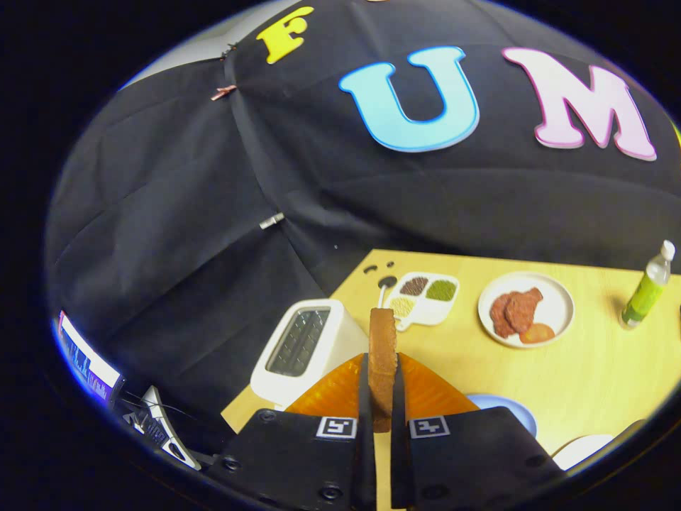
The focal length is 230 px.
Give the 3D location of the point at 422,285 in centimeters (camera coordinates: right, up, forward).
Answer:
(19.5, -8.3, 52.7)

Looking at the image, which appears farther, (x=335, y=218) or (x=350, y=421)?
(x=335, y=218)

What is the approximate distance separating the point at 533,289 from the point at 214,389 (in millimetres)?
1099

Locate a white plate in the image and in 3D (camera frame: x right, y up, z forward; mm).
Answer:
[554, 301], at (423, -104, 311)

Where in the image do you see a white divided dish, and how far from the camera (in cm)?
(425, 298), 48.7 cm

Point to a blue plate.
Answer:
(520, 413)

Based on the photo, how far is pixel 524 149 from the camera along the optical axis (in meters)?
0.321

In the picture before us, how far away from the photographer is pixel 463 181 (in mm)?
477

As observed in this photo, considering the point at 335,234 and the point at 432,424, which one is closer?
the point at 432,424

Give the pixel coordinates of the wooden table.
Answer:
(599,369)

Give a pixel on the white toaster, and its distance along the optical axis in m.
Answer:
(304, 351), 0.312 m

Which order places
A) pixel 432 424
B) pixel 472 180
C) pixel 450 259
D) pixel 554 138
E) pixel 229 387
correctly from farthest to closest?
1. pixel 229 387
2. pixel 450 259
3. pixel 472 180
4. pixel 554 138
5. pixel 432 424

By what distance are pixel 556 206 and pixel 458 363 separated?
45.2cm

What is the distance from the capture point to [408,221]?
2.229 ft

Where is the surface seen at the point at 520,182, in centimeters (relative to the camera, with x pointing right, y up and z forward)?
(38.6, 19.8, 37.8)

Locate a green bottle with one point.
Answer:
(647,287)

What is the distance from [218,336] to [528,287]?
971 millimetres

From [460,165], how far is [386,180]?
0.727ft

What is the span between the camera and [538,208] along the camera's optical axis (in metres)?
0.382

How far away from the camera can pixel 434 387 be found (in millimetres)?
88

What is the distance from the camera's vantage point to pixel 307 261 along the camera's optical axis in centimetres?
103.1

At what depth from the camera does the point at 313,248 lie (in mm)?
1011

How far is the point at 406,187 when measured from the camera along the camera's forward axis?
0.599 metres
